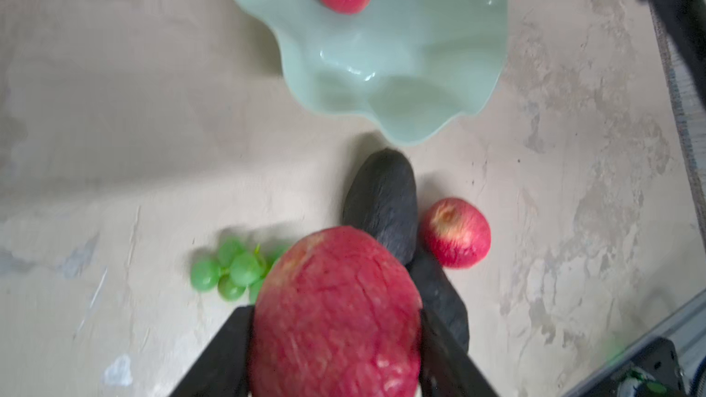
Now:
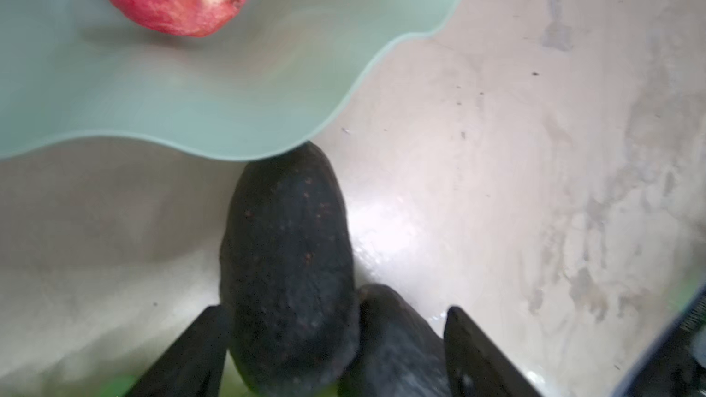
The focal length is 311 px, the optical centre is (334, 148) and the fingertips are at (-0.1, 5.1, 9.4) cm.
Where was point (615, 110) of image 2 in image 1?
[568, 199]
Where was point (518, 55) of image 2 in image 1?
[510, 147]
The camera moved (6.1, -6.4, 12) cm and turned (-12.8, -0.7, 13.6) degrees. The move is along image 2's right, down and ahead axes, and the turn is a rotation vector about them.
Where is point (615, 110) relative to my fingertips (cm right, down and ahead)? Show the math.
Same point in image 1: (568, 199)
Lens distortion: small
With the camera's turn undone = (568, 199) rotated by (12.8, 0.7, -13.6) degrees = (573, 72)
Disparity in x = 573 − 615 = -42 px
Pixels from centre = 573 − 334 = 239 px
Depth = (focal length × move right − pixels from centre × move ahead) / disparity = (311 × 6.1 − 239 × 12) / (-42) = (1897.1 − 2868) / (-42) = -970.9 / (-42) = 23.1 cm
Right of the camera ≈ 21.0 cm
Down from the camera ≈ -2.7 cm
Offset = (right, down, depth) − fingertips = (21.0, -2.7, 23.1) − (-0.1, 5.1, 9.4) = (21.1, -7.8, 13.7) cm
Between the fingers? no
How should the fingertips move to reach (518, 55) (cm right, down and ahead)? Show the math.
Same point in image 1: (510, 147)
Lens distortion: small, but non-square pixels can throw off triangulation
Estimated depth ≈ 20.2 cm
Right of the camera ≈ 12.0 cm
Down from the camera ≈ -5.7 cm
Offset = (right, down, depth) − fingertips = (12.0, -5.7, 20.2) − (-0.1, 5.1, 9.4) = (12.1, -10.8, 10.8) cm
Between the fingers? no
